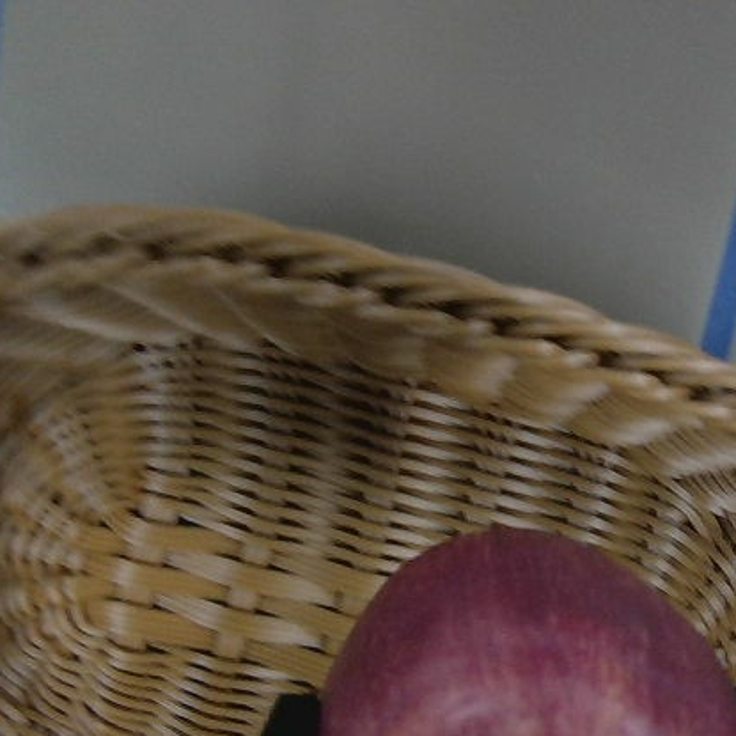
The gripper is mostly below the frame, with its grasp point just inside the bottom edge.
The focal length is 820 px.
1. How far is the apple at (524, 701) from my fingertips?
4 cm
